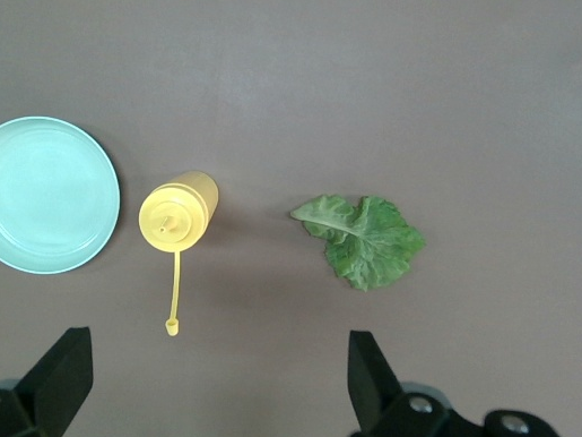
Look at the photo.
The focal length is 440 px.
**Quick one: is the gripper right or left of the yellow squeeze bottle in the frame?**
right

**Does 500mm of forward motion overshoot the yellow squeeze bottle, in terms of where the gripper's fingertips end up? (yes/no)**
yes

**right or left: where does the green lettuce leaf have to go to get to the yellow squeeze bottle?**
left

